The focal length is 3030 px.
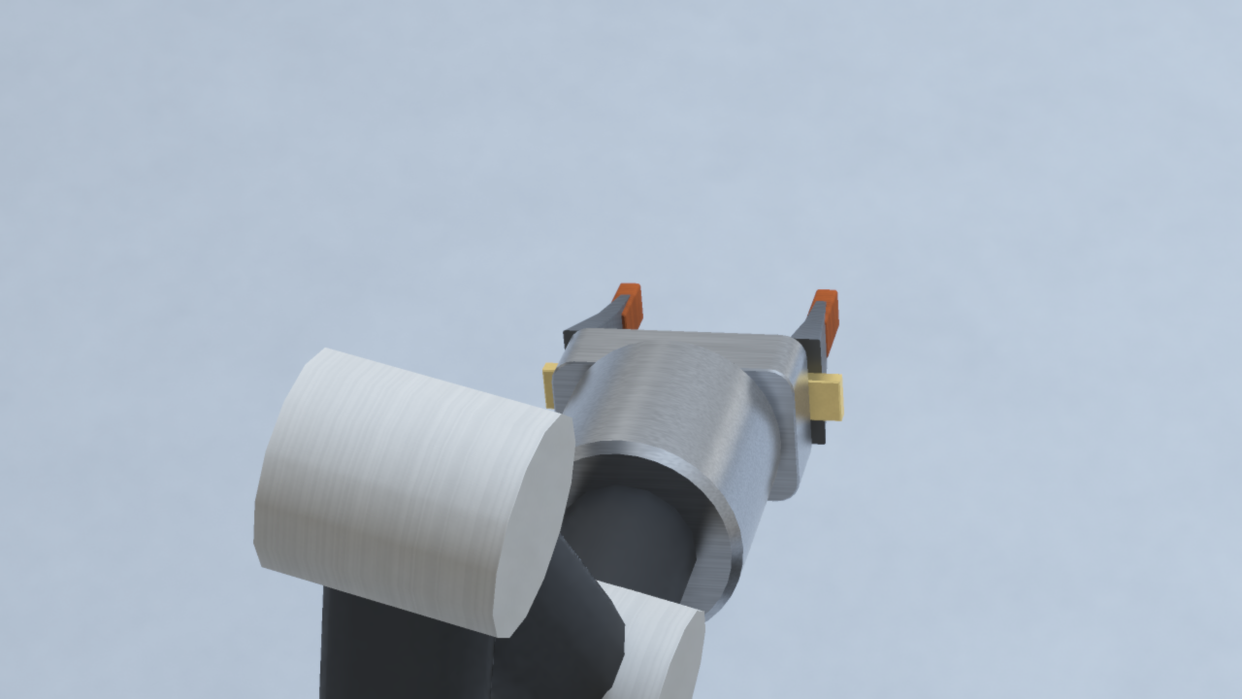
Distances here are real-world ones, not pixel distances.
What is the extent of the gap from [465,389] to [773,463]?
0.254 metres

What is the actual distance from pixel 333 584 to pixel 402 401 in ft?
0.159

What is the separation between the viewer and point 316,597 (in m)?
1.434

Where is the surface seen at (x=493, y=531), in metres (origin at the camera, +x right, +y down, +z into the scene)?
(-0.030, 0.042, 0.703)

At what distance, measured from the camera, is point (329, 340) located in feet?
5.077

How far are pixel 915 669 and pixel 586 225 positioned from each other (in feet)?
1.080

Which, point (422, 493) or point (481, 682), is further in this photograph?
point (481, 682)

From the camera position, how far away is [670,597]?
0.891 metres

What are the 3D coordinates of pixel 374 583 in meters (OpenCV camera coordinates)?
(-0.059, 0.056, 0.720)

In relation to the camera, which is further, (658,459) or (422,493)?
(658,459)

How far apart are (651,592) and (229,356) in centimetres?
69.2

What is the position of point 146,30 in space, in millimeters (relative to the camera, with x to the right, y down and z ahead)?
(-267, -179, 1707)

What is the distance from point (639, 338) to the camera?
3.263ft

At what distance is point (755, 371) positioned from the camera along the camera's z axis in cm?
97.0

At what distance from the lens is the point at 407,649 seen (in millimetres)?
738

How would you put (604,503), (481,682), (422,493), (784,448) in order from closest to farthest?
(422,493) < (481,682) < (604,503) < (784,448)

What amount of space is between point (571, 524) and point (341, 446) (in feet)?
0.659

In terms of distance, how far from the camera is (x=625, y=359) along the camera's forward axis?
96.2 cm

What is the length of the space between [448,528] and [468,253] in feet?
2.928

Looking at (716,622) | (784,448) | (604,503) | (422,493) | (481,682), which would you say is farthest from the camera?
(716,622)

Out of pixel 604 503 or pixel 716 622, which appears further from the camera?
pixel 716 622

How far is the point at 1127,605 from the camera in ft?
4.734

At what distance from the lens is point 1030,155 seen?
165.5 cm
